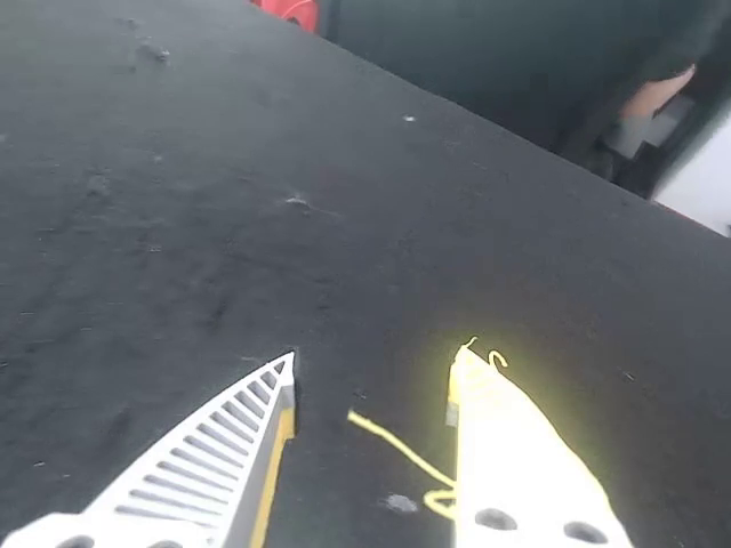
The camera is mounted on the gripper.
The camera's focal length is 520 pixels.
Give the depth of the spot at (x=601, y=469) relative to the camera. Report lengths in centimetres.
About 27.0 centimeters.
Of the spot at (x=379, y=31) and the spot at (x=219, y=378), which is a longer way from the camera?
The spot at (x=379, y=31).
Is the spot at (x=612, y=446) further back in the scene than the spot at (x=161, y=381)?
Yep.
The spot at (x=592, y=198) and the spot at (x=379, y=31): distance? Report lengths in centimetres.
About 44.8 centimeters.
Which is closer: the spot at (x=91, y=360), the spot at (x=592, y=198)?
The spot at (x=91, y=360).
